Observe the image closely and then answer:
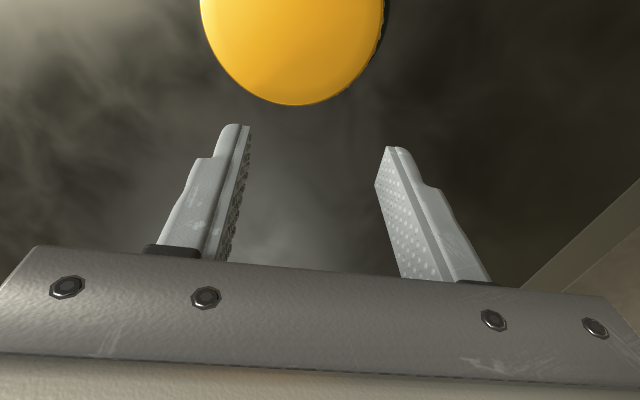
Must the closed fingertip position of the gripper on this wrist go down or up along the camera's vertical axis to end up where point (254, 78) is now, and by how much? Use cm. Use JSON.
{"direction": "up", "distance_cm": 2.4}

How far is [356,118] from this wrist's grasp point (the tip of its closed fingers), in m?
0.13

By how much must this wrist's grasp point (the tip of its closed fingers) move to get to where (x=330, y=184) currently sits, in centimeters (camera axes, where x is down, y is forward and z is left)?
(0.5, 15.3, -1.0)

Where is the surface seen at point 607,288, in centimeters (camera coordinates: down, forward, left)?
(33.9, 139.1, -110.2)

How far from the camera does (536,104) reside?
0.26 m

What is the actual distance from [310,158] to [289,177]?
0.083 feet

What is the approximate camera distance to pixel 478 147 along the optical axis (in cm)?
27.8

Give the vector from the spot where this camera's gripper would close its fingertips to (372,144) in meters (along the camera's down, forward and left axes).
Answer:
(-0.026, 0.132, -0.043)

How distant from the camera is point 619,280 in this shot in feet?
4.49

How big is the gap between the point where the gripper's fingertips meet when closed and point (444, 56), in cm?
15.2

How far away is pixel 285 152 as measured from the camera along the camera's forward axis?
29.4 cm

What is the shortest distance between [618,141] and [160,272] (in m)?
0.33

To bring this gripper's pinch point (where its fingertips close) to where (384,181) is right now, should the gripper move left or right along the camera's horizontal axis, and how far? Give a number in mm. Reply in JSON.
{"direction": "right", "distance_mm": 27}

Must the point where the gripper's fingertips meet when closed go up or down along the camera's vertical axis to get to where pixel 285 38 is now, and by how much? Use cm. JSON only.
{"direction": "up", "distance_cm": 3.5}

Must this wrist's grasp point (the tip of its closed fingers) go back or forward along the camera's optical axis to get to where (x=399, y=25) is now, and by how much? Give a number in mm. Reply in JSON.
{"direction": "forward", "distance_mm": 89}

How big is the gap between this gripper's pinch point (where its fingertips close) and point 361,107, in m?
0.13

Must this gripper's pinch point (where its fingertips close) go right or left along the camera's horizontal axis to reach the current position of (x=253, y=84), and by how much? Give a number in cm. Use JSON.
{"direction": "left", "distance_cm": 2.2}

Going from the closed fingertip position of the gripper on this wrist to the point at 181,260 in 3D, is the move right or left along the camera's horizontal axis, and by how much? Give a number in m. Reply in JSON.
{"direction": "left", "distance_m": 0.023}

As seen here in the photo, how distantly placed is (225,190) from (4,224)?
0.38 metres

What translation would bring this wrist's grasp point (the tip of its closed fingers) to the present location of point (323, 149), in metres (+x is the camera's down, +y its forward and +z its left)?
(-0.022, 0.138, -0.004)
